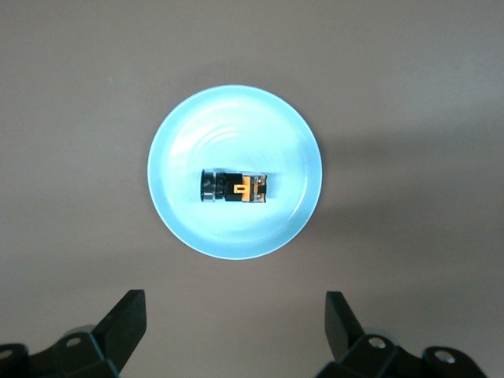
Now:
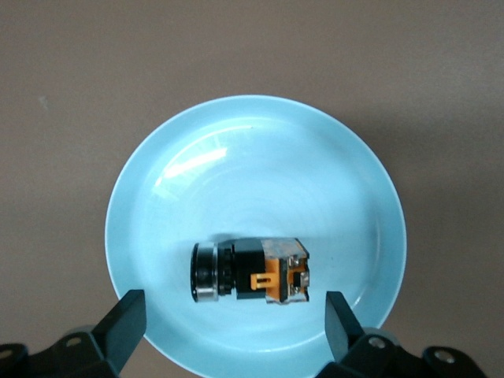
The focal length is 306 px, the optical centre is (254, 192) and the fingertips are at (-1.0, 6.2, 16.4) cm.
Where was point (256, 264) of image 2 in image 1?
[237, 179]
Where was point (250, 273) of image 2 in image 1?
[234, 184]
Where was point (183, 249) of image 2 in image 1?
[194, 176]
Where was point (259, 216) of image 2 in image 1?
[241, 159]
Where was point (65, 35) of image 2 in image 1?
[126, 38]
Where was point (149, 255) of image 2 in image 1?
[173, 179]
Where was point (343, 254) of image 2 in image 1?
[288, 183]
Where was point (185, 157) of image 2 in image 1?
[198, 120]
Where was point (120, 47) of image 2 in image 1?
[161, 49]
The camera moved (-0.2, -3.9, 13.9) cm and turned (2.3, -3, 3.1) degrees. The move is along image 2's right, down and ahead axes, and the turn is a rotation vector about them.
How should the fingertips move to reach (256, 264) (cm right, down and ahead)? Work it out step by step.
Same point in image 1: (237, 179)
Lens distortion: small
With the camera's turn undone = (237, 179) rotated by (-2.3, 3, -3.1) degrees = (253, 192)
Disparity in y = 192 - 264 = -72 px
Pixels from centre = 192 - 192 = 0 px
Depth = (focal length · move down - pixels from centre · move ahead) / disparity = (306 · (-3.9) - 0 · 13.9) / (-72) = (-1193.4 - 0) / (-72) = -1193.4 / (-72) = 16.6 cm
Right of the camera = (x - centre x) · depth / focal length = (256 - 254) · 16.6 / 306 = 0.1 cm
Down from the camera = (y - centre y) · depth / focal length = (264 - 192) · 16.6 / 306 = 3.9 cm
From the fingertips = (right, down, depth) - fingertips = (0.1, 3.9, 16.6) - (-1.0, 6.2, 16.4) = (1.1, -2.3, 0.2) cm
Would the fingertips close on that exact spot? no
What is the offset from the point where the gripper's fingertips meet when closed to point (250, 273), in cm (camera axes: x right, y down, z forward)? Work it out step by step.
Same point in image 1: (234, 184)
Lens distortion: small
With the camera's turn undone = (234, 184) rotated by (-2.3, 3, -3.1) degrees = (250, 197)
Disparity in y = 197 - 273 = -76 px
Pixels from centre = 197 - 192 = 5 px
Depth = (focal length · move down - pixels from centre · move ahead) / disparity = (306 · (-3.9) - 5 · 13.9) / (-76) = (-1193.4 - 69.5) / (-76) = -1262.9 / (-76) = 16.6 cm
Right of the camera = (x - centre x) · depth / focal length = (250 - 254) · 16.6 / 306 = -0.2 cm
Down from the camera = (y - centre y) · depth / focal length = (273 - 192) · 16.6 / 306 = 4.4 cm
From the fingertips = (right, down, depth) - fingertips = (-0.2, 4.4, 16.6) - (-1.0, 6.2, 16.4) = (0.8, -1.8, 0.2) cm
Would the fingertips close on that exact spot? maybe
